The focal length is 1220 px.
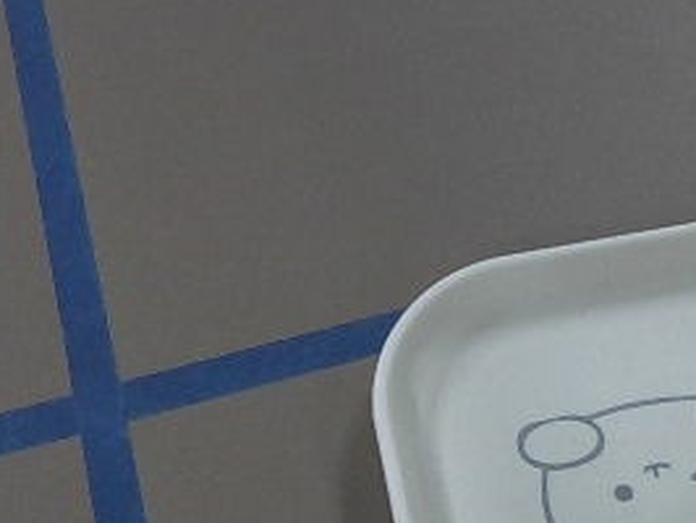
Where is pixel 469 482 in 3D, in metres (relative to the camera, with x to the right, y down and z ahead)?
(0.025, 0.046, 0.252)

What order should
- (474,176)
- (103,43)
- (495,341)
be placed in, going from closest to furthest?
(495,341) → (474,176) → (103,43)

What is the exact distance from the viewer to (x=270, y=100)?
0.315 m

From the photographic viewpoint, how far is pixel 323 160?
11.96 inches

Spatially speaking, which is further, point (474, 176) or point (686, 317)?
point (474, 176)

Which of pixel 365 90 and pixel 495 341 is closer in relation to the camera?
pixel 495 341

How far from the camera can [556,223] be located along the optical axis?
11.39 inches

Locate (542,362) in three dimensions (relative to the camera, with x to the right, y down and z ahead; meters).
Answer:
(0.043, 0.022, 0.266)

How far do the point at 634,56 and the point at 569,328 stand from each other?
0.287 ft

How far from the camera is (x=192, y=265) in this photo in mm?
289

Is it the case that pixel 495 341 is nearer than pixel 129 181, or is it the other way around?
pixel 495 341

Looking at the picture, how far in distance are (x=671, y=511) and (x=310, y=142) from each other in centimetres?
12.7

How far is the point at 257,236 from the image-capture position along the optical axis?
293mm

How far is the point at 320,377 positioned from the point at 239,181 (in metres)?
0.058

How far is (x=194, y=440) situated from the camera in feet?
0.868

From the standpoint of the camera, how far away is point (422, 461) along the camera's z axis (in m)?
0.253

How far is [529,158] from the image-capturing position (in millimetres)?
301

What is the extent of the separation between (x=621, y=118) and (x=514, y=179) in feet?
0.112

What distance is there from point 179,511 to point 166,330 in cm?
4.4

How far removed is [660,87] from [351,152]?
8.2 centimetres

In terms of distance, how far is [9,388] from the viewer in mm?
274

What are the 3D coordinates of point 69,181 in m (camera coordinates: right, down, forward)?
(-0.066, -0.019, 0.304)

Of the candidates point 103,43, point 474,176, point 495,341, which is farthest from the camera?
point 103,43
